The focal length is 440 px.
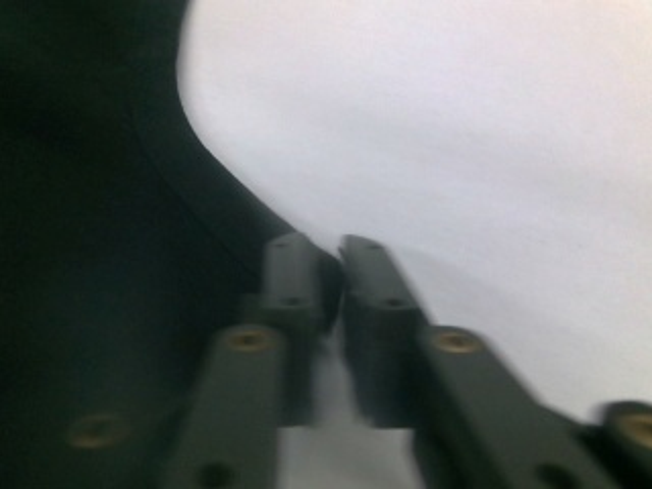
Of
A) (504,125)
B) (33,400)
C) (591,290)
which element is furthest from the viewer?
(504,125)

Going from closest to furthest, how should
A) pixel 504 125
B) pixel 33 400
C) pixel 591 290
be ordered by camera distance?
pixel 33 400, pixel 591 290, pixel 504 125

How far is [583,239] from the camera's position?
14.4 cm

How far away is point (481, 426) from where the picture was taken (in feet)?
0.184

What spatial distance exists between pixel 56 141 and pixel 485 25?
174 millimetres

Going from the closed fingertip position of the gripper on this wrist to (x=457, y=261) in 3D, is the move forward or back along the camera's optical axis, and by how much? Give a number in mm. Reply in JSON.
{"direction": "forward", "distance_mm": 25}

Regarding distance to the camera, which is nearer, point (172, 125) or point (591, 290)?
point (591, 290)

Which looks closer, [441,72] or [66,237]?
[66,237]

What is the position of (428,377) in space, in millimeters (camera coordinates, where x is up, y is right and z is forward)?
(-21, 16, 71)

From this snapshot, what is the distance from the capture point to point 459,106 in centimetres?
16.4

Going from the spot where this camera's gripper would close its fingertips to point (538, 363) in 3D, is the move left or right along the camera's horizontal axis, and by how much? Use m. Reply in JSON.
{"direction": "right", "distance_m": 0.059}

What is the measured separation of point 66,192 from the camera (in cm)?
15.2

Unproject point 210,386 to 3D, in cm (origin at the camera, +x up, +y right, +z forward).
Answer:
(-2.0, -1.6, 6.1)

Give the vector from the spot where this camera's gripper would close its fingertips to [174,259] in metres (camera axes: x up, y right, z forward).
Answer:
(0.003, -0.050, 0.033)

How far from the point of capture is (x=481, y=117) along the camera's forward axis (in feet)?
0.534

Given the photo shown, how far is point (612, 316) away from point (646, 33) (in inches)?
4.90

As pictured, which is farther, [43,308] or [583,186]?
[583,186]

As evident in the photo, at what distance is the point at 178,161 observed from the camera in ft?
0.528

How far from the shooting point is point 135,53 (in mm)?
177

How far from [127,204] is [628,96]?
0.606 ft

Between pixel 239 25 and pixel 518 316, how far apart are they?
0.484ft

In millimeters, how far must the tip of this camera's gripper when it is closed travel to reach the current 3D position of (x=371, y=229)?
35

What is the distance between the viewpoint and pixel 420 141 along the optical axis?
156 mm

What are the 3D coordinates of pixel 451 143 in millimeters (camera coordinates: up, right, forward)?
(35, 43, 157)

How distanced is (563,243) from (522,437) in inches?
4.07

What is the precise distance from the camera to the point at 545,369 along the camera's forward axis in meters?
0.125
